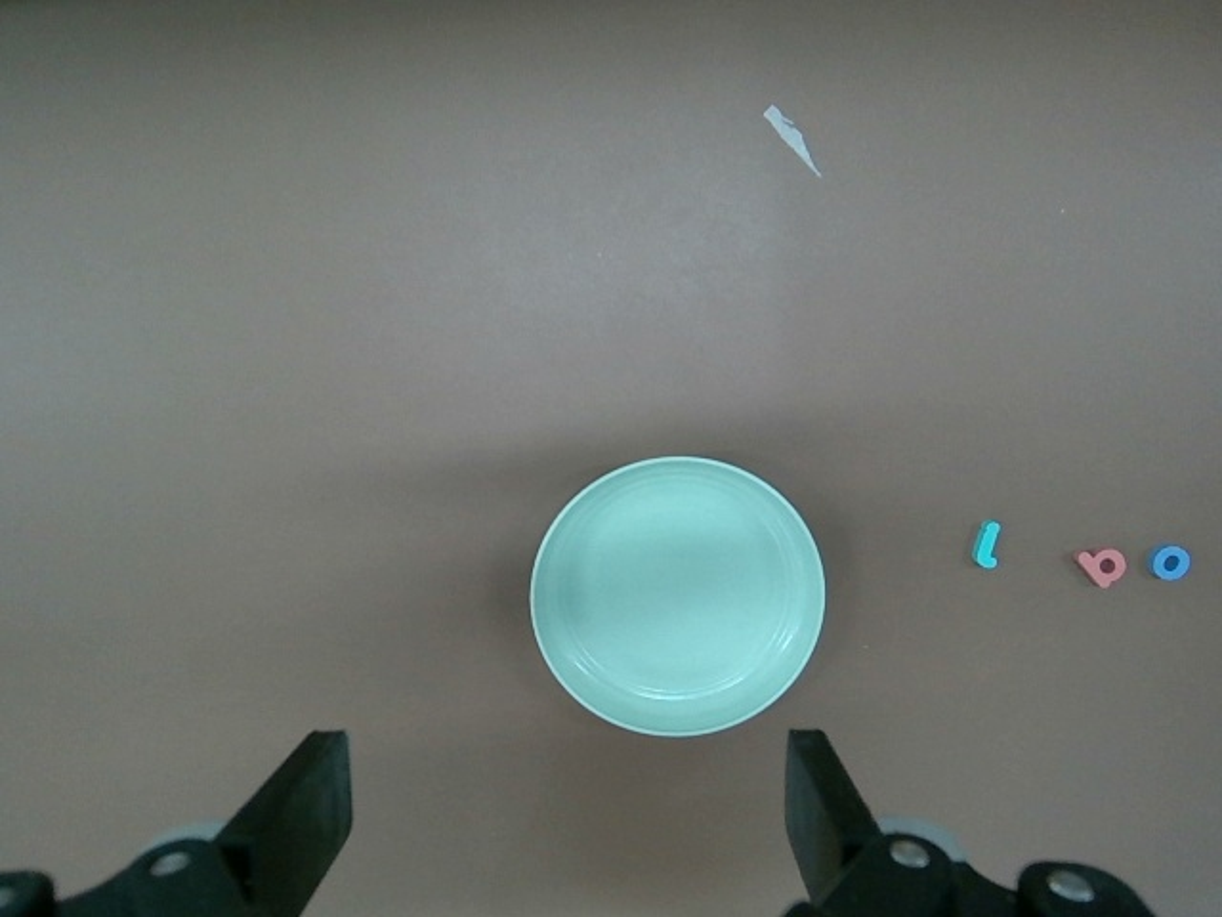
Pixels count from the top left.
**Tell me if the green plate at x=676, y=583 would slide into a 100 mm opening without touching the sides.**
no

